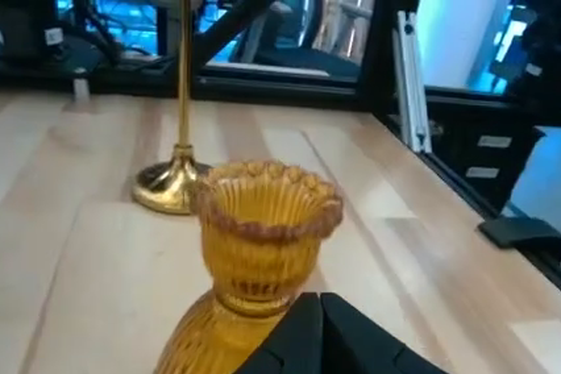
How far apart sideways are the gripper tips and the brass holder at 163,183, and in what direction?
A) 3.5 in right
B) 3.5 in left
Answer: B) 3.5 in left
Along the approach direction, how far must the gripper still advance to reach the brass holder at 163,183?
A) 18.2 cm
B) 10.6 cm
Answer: A) 18.2 cm
